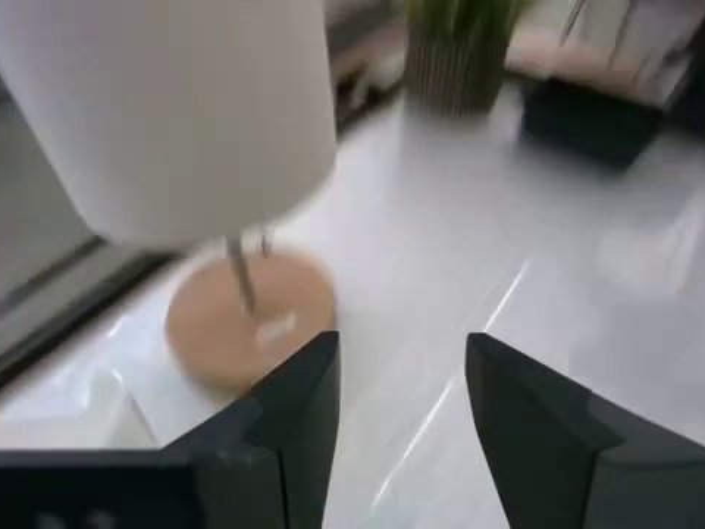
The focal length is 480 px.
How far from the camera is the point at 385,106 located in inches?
25.99

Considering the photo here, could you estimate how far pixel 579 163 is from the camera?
56.1 cm

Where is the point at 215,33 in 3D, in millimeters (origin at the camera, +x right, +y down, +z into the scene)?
(-52, -87, 180)

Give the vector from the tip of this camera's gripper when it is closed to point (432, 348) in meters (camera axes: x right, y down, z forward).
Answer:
(0.055, 0.051, 0.289)

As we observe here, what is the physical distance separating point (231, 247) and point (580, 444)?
1.007ft

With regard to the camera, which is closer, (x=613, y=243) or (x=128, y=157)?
(x=128, y=157)

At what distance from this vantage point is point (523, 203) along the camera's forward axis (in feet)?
1.695

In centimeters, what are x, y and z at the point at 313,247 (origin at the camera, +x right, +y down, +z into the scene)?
(-3.9, -1.7, 48.1)

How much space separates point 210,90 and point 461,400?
0.285 meters

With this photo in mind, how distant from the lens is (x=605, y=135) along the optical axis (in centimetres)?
51.1

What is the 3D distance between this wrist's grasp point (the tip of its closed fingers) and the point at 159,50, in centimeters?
14.5

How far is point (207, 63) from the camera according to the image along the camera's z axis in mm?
186

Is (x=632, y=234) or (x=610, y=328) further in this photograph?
(x=632, y=234)

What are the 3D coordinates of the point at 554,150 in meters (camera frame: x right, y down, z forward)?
(0.245, -0.138, 0.571)

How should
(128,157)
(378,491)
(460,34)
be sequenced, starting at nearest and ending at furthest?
(128,157) → (378,491) → (460,34)

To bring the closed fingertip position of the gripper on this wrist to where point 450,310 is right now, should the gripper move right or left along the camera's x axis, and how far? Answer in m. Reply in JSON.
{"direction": "right", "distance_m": 0.075}

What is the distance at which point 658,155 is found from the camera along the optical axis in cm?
57.0

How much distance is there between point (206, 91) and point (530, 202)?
1.358 feet

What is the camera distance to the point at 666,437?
0.060 metres

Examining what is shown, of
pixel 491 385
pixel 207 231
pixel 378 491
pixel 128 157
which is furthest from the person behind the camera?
pixel 378 491

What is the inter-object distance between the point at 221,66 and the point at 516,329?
32.1 cm

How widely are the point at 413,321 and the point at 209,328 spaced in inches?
6.74

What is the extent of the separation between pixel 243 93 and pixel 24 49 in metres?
0.078

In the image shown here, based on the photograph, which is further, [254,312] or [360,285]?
[360,285]

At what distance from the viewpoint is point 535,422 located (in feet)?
0.235

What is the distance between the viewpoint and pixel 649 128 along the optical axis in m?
0.562

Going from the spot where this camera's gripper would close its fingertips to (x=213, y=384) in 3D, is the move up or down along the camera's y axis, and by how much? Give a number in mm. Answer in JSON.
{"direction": "down", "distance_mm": 69}
